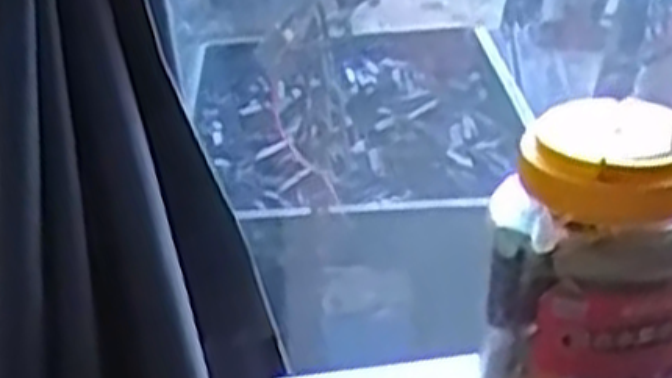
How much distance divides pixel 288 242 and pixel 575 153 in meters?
0.63

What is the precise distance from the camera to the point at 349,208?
1179mm

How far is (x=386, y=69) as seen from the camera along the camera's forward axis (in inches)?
63.75

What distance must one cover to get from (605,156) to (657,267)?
56mm

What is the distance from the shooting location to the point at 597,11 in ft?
8.74

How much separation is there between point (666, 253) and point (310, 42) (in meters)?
0.57

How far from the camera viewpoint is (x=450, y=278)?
1.24 m

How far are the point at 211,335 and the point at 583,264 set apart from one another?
26.5cm

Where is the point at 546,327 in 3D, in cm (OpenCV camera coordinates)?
(10.0, 6.7, 57.5)

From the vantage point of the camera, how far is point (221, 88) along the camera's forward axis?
148.3cm

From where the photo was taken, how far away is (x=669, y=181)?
0.55 m

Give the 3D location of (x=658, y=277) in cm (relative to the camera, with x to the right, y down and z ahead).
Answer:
(14.6, 4.1, 55.3)

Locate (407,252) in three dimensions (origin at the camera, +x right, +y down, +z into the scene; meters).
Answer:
(0.071, 0.065, 1.208)

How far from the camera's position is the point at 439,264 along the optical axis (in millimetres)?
1226

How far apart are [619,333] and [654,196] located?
2.63 inches

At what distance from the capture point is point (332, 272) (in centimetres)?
120.6

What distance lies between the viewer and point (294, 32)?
3.431ft
